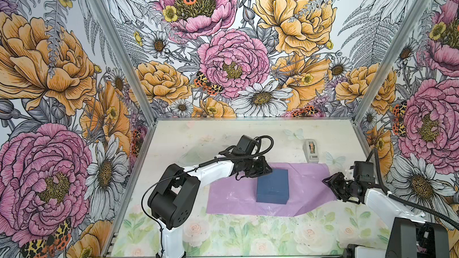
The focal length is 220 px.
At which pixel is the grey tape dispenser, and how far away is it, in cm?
(310, 145), 106.1 cm
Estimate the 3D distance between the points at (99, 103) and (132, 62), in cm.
28.8
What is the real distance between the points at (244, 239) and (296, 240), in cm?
19.7
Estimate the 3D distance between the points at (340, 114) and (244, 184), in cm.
74.4
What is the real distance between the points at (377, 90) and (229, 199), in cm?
92.1
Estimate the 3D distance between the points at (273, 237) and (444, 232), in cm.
52.4
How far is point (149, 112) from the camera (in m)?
1.219
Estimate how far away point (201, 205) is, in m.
0.918
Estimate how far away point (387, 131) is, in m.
1.033
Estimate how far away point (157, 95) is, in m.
1.166
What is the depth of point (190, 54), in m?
0.993
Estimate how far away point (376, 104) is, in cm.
111.6
